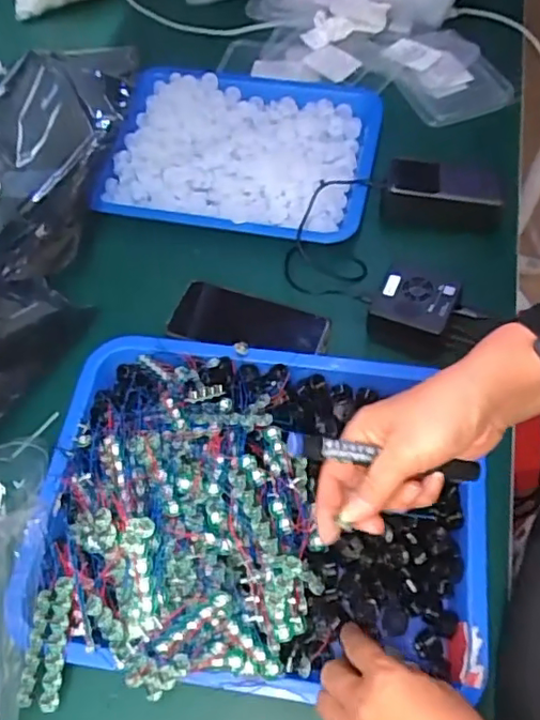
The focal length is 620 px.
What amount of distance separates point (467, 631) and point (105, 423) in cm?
34.5

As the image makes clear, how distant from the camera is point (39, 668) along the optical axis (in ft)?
1.51

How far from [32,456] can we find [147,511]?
0.16 meters

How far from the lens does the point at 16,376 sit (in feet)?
2.04

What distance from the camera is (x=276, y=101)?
0.78 m

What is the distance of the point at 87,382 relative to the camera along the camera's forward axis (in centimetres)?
59.7

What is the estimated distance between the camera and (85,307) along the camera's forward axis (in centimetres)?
67.5

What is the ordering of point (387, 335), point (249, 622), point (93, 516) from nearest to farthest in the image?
1. point (249, 622)
2. point (93, 516)
3. point (387, 335)

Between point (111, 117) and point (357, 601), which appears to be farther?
point (111, 117)

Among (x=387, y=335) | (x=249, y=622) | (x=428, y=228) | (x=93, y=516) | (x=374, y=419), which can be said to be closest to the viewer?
(x=374, y=419)

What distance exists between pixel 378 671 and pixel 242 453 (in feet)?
0.65

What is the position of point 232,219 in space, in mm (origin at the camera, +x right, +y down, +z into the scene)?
(-42, -157, 702)

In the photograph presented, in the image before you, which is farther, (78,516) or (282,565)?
(78,516)

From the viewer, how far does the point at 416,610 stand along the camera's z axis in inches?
19.29

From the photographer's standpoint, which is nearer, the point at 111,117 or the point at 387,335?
the point at 387,335

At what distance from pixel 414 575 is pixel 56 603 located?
28.7 centimetres

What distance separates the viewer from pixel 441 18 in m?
0.86

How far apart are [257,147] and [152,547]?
49.4 cm

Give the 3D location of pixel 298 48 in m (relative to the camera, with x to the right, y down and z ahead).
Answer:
(0.038, -0.409, 0.830)

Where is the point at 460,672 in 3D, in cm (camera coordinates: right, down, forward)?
(14.5, 23.9, 46.3)

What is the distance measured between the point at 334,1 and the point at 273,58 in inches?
4.08

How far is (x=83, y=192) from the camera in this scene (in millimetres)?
716

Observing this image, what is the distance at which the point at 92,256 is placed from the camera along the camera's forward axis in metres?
0.69
